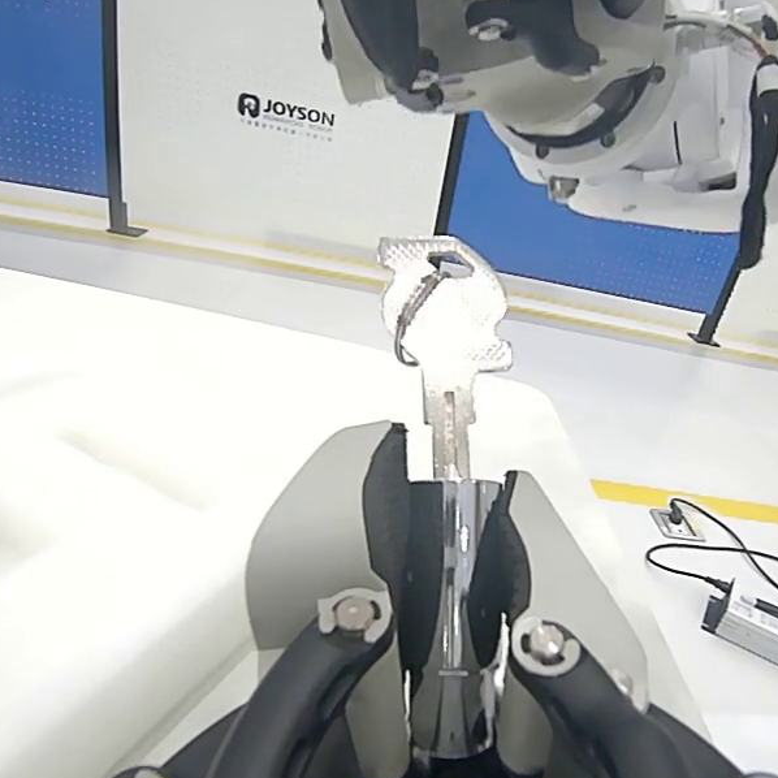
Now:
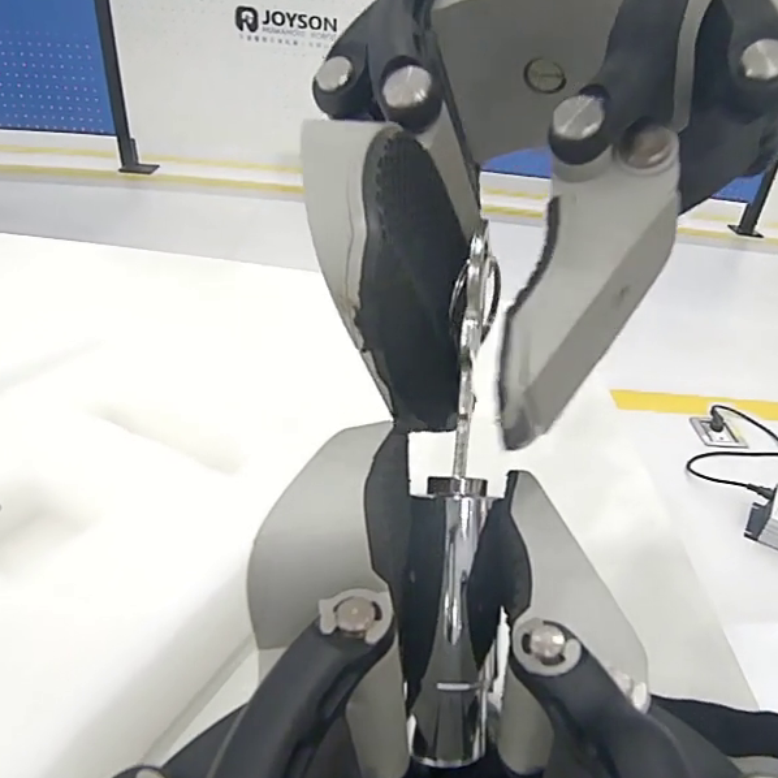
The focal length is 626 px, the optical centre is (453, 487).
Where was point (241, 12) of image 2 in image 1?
[244, 98]
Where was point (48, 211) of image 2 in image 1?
[30, 261]
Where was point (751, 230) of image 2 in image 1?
[709, 340]
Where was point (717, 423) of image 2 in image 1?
[676, 516]
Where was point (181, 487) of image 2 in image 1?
[144, 519]
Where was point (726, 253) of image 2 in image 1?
[687, 358]
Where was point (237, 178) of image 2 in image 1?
[223, 249]
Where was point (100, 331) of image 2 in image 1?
[77, 360]
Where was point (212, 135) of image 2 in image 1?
[204, 207]
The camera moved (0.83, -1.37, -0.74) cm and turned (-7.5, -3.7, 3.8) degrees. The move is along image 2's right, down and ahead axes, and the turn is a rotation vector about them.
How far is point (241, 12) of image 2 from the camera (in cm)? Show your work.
Match in image 1: (244, 98)
Lens distortion: too large to triangulate
Depth ≈ 236.0 cm
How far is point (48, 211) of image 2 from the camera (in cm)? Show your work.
Match in image 1: (30, 261)
Lens distortion: too large to triangulate
Depth ≈ 226.1 cm
